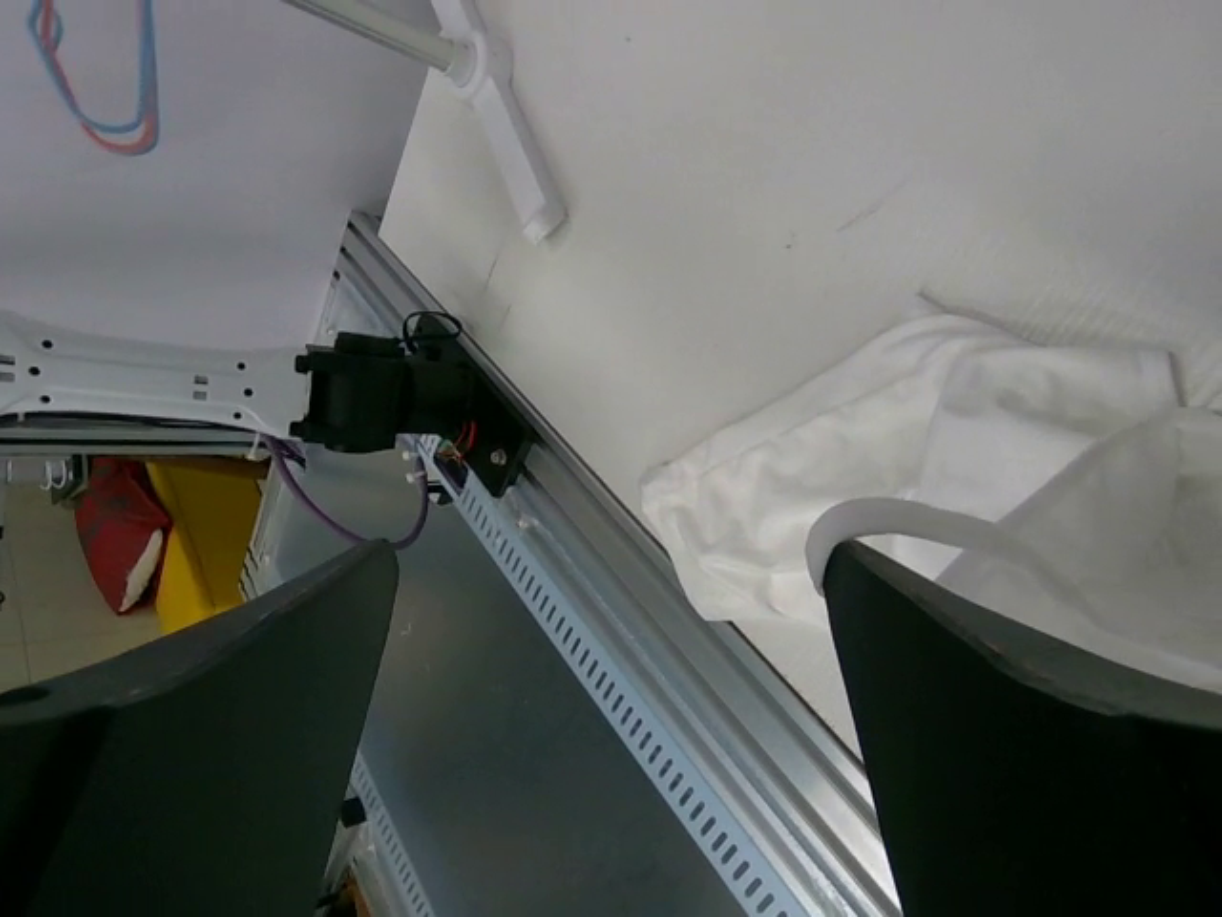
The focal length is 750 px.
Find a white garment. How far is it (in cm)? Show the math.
Pixel: (863, 430)
Edges: (681, 580), (1072, 348)
Size in pixels = √((1072 − 681)² + (580 − 348)²) = 455 px
Real size ≈ 25.0 cm
Distance from the camera = focal length × real size / size in pixels = 750 × 25.0 / 455 = 41.2 cm
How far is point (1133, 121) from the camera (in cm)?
30.7
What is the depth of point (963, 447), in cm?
35.1
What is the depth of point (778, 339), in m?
0.431
